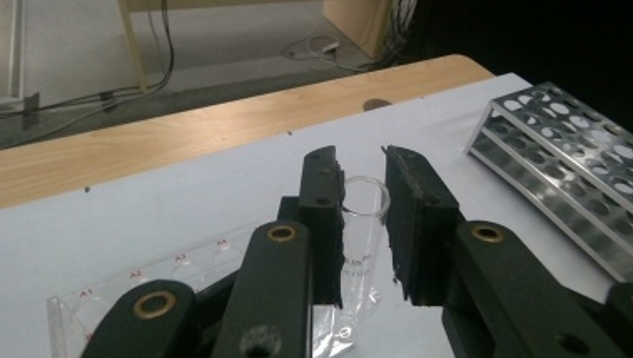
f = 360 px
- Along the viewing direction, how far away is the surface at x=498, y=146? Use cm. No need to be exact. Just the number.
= 39
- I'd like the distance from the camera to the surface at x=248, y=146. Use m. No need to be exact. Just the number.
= 0.38
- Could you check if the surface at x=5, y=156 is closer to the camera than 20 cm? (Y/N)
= N
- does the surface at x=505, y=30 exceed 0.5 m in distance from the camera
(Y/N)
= Y
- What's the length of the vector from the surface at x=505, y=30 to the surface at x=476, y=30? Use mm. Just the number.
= 117
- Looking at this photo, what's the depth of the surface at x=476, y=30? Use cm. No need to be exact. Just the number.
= 122
